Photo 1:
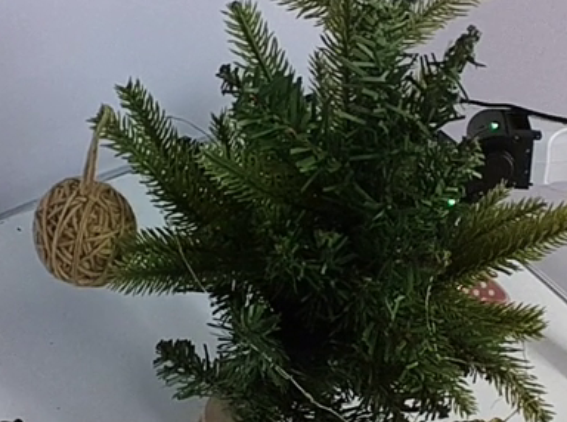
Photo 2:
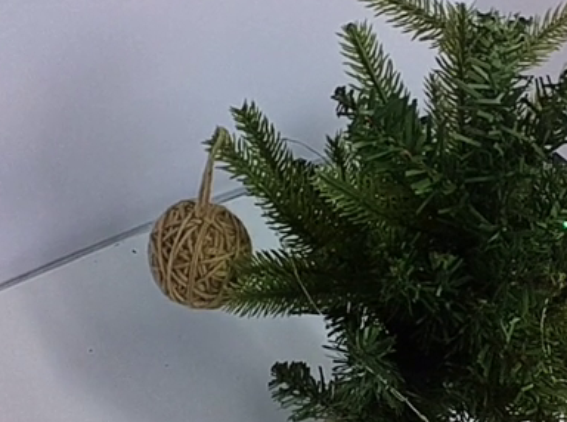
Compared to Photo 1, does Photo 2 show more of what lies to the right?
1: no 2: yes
1
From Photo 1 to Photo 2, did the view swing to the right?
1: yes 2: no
2
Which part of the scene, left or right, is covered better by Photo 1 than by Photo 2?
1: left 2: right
2
